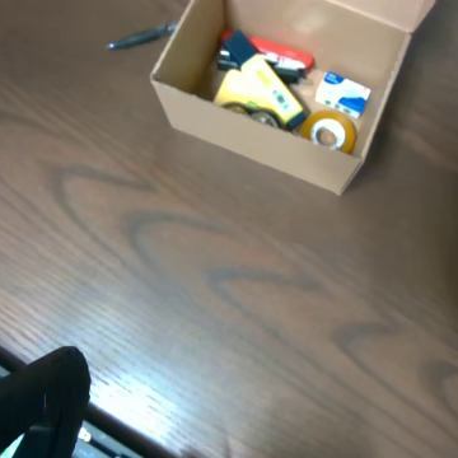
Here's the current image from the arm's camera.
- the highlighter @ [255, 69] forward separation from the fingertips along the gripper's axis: 374 mm
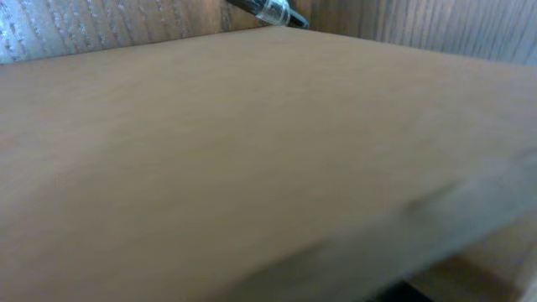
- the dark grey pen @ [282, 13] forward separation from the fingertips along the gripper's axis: 43 mm
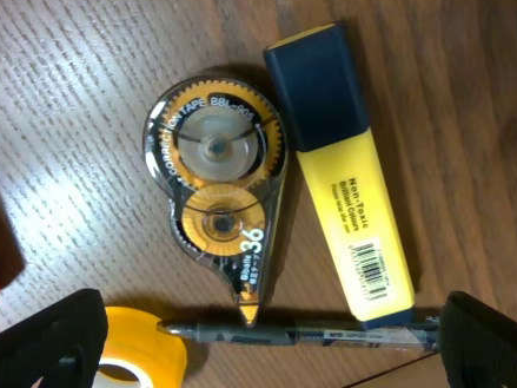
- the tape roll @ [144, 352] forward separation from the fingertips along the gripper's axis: 35 mm
